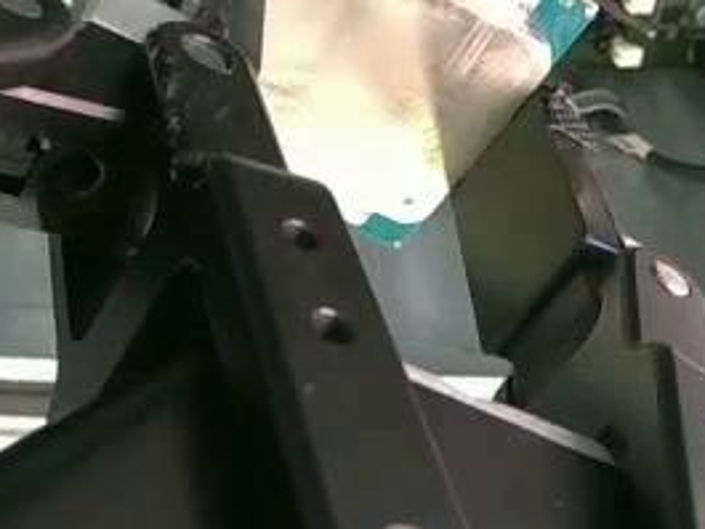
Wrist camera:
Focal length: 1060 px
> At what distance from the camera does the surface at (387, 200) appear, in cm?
It's about 16.1 cm away.
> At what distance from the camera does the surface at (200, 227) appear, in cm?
It's about 8.8 cm away.
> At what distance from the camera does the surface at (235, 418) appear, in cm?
It's about 7.6 cm away.
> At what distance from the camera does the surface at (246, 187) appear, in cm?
It's about 8.9 cm away.
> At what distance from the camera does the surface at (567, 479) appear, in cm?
It's about 9.0 cm away.
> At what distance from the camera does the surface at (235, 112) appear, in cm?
It's about 10.3 cm away.
